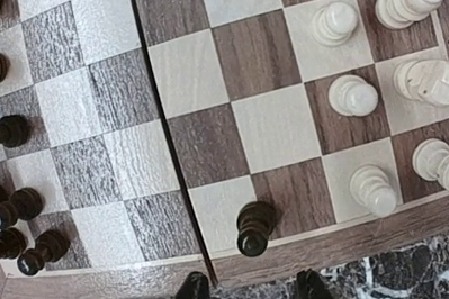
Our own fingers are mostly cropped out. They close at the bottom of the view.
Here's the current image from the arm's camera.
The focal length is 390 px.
1. Give the lateral move that would center the gripper on the dark pawn seen at x=52, y=244. Answer in centimetres.
Left 9.4 cm
2. Vertically, in the gripper's view, how far is the board seen at x=172, y=75 from the jaws' center line, in centimetres?
Up 2.7 cm
3. Robot, how far forward along the gripper's pointing direction is the dark pawn seen at x=52, y=244 from your fingertips, in centimetres?
4.7 cm
